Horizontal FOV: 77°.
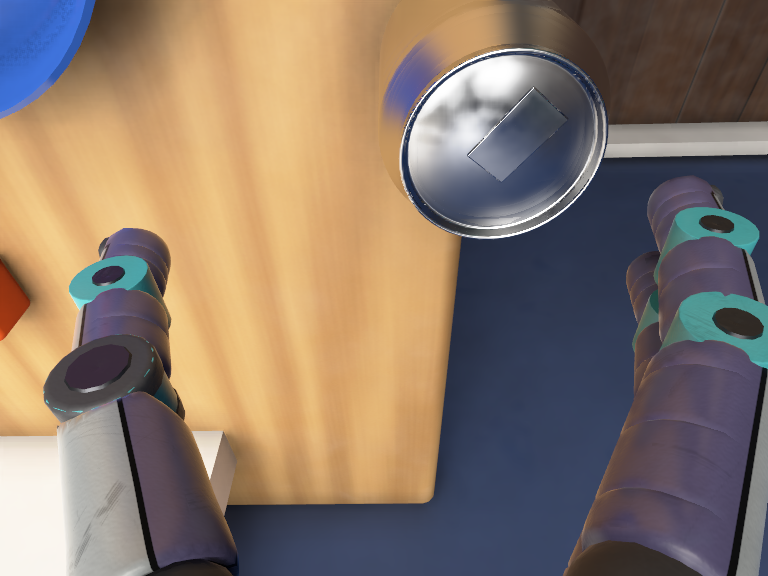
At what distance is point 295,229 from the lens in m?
0.259

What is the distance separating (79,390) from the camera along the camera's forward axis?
0.075 meters

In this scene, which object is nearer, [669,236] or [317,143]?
[669,236]

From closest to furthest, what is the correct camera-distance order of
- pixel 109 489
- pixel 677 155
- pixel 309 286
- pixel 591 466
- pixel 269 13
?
pixel 109 489 < pixel 269 13 < pixel 309 286 < pixel 591 466 < pixel 677 155

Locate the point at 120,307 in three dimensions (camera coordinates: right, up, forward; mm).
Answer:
(-50, -4, 92)

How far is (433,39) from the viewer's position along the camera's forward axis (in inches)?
4.90

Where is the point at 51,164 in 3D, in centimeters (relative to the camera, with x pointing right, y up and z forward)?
(-16.0, 6.0, 23.3)

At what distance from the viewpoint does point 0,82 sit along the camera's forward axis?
0.554ft

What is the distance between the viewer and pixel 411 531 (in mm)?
477

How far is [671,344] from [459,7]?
102mm

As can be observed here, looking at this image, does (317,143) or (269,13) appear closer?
(269,13)

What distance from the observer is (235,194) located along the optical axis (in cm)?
24.4

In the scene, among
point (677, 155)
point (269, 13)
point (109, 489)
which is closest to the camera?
point (109, 489)

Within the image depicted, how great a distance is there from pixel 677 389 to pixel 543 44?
0.301 ft

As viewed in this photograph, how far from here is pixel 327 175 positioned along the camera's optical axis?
0.237m

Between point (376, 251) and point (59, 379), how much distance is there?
0.201m

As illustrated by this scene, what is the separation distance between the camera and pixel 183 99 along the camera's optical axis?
0.212m

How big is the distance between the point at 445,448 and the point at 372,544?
0.421 ft

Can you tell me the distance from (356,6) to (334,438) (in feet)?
1.051

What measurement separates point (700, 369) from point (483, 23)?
0.318ft

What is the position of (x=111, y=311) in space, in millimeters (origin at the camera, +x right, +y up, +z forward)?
(-51, -4, 90)

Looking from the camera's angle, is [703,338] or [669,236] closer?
[703,338]

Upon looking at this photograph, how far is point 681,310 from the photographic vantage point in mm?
71
